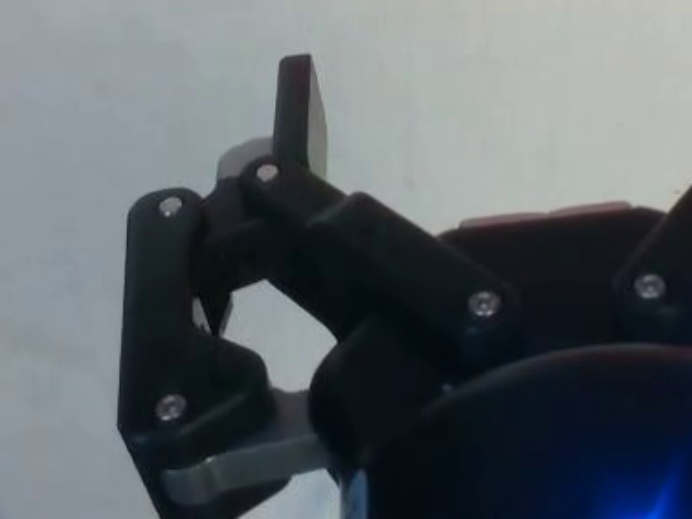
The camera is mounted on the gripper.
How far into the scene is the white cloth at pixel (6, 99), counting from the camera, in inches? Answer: About 23.4 in
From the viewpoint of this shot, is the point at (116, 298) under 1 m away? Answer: Yep
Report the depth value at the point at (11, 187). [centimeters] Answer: About 63.2 cm
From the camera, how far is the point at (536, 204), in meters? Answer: About 0.635 m
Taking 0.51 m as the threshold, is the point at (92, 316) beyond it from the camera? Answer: Yep
